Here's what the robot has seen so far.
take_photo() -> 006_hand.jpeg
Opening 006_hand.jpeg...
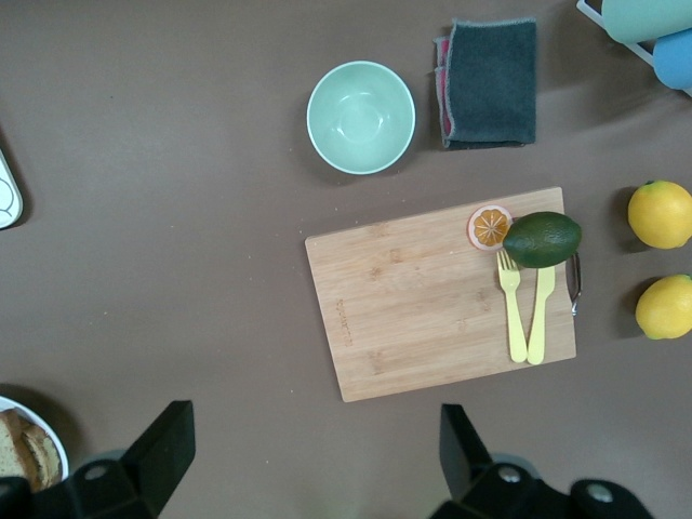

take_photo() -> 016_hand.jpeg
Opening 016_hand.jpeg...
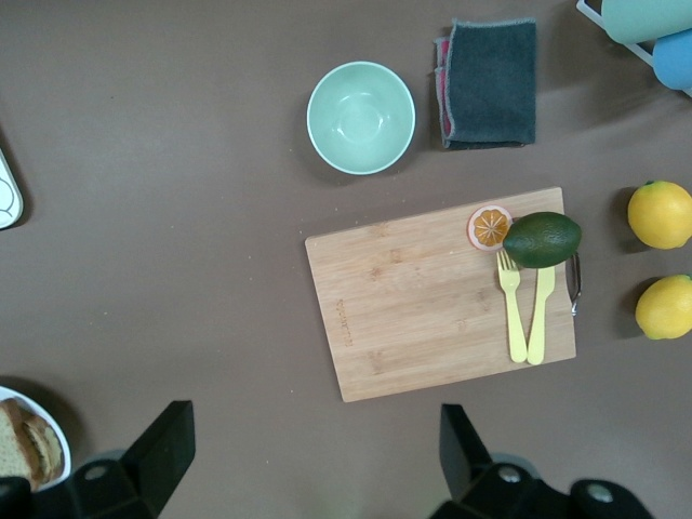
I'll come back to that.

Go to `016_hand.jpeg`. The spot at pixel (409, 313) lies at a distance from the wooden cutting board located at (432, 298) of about 3.8 cm.
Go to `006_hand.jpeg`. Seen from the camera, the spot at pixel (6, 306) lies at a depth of 56.8 cm.
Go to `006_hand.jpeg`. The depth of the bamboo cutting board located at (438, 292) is 55.0 cm.
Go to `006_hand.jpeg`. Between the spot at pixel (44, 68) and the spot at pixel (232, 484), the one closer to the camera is the spot at pixel (44, 68).
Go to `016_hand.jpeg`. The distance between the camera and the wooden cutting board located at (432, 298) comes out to 55.2 cm.
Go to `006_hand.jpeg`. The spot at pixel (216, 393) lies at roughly 59.8 cm from the camera.
